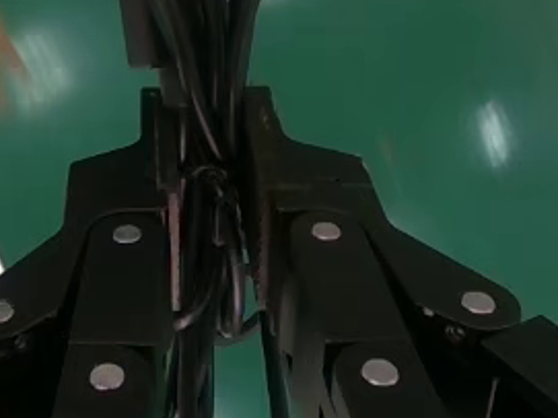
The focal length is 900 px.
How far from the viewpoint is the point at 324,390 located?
0.323 feet

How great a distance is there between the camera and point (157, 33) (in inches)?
5.90

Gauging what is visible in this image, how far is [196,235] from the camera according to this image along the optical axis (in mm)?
155

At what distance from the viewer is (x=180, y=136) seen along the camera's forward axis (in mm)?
148

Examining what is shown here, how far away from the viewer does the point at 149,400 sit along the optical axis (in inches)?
3.51

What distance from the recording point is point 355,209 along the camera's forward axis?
0.13 m

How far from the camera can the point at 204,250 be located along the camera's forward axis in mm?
157

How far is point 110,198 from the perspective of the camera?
0.13 m

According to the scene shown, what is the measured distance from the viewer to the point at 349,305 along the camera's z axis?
0.343 ft
